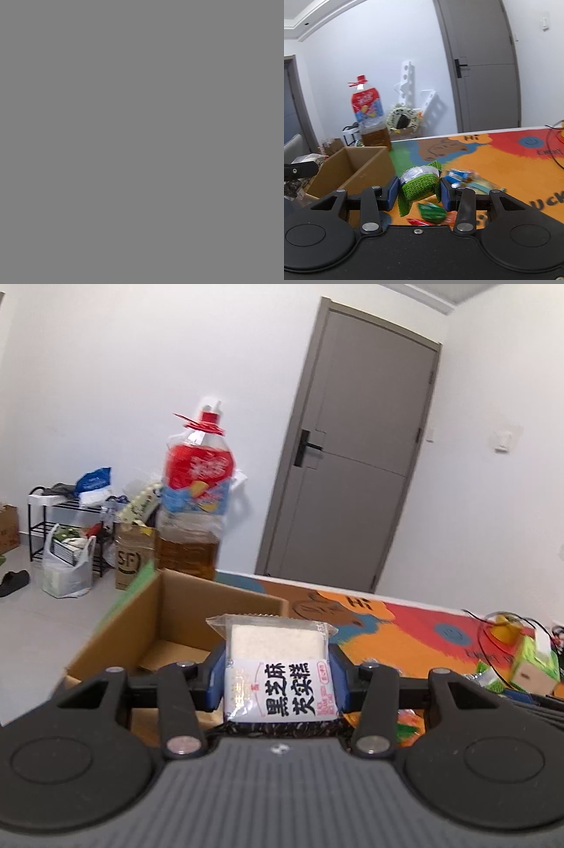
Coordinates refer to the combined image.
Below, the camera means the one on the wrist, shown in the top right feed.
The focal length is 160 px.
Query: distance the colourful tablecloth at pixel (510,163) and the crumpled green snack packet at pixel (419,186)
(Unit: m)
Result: About 0.339 m apart.
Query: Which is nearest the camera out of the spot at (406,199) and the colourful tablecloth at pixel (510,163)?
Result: the spot at (406,199)
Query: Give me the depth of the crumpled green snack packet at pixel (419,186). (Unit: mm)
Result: Maybe 121 mm.
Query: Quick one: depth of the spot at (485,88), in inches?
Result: I'd estimate 69.6 in.
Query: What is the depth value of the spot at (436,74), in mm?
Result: I'd say 1818 mm.
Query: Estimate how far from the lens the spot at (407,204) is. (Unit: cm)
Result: The spot at (407,204) sits about 12.3 cm away.
